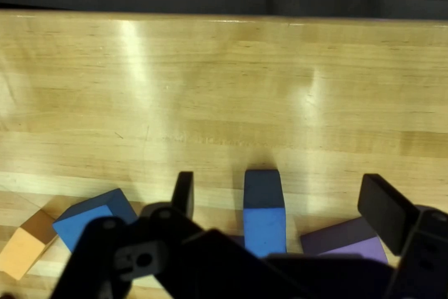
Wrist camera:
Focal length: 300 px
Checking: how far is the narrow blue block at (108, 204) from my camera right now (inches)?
13.2

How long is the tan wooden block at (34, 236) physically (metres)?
0.090

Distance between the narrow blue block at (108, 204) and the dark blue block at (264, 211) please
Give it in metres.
0.177

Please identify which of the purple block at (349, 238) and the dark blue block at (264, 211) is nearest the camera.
dark blue block

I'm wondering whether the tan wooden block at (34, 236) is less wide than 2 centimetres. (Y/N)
N

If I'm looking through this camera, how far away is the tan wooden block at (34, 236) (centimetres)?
36.4

